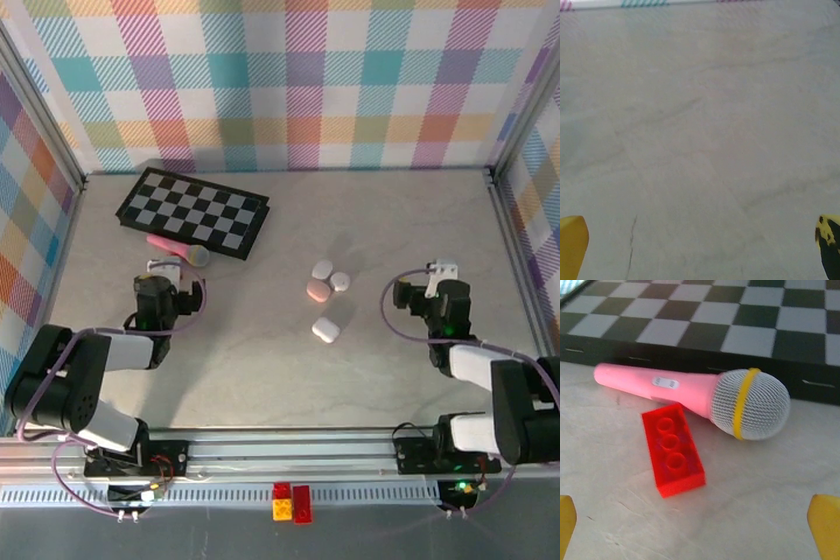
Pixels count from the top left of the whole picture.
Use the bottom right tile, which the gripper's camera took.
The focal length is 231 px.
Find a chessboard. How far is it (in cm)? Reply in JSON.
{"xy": [739, 316], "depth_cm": 21.9}
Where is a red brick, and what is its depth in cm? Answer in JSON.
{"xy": [673, 450], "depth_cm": 15.6}
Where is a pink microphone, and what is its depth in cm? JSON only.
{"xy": [698, 395], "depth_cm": 17.0}
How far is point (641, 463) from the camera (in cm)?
17.9
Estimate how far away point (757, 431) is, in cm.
15.4
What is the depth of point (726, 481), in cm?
16.3
